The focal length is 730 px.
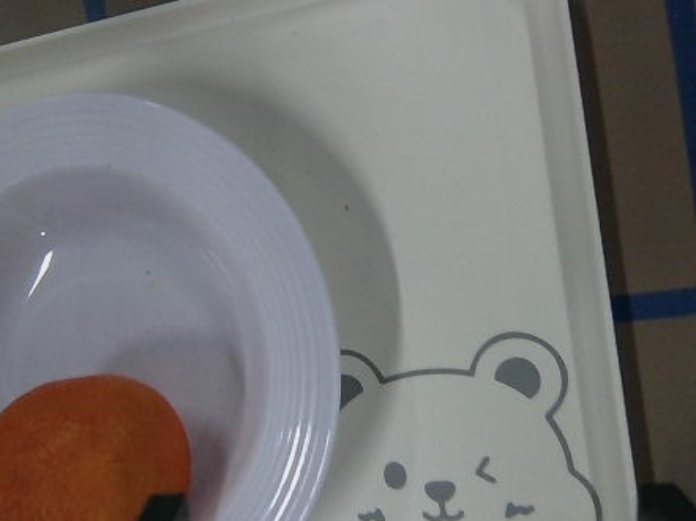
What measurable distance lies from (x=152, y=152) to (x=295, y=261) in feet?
0.237

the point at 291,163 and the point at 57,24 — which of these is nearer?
the point at 291,163

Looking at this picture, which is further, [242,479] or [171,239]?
[171,239]

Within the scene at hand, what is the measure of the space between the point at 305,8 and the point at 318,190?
0.075m

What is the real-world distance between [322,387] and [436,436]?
0.168 ft

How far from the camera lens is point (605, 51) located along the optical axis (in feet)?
0.880

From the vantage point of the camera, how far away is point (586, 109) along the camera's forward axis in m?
0.270

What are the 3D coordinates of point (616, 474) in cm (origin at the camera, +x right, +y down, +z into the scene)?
(9.6, 7.7, 26.5)

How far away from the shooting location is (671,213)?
10.33 inches

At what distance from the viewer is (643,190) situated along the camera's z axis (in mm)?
265

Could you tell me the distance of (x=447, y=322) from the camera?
0.928 ft

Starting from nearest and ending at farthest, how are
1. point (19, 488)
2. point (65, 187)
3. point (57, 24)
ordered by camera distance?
1. point (19, 488)
2. point (65, 187)
3. point (57, 24)

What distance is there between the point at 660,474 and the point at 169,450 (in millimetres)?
180

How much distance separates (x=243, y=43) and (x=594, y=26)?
0.461ft

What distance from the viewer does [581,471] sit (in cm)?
26.9

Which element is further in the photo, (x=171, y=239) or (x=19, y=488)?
(x=171, y=239)

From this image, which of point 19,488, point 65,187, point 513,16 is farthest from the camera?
point 65,187

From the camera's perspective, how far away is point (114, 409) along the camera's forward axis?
10.61 inches

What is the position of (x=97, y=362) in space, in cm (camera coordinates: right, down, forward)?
(-10.8, 4.4, 31.9)

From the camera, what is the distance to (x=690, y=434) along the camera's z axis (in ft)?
0.855

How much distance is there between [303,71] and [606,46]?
0.118 metres

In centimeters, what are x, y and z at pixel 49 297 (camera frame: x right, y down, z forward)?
(-13.0, 1.6, 32.3)

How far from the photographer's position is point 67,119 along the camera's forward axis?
0.956 feet
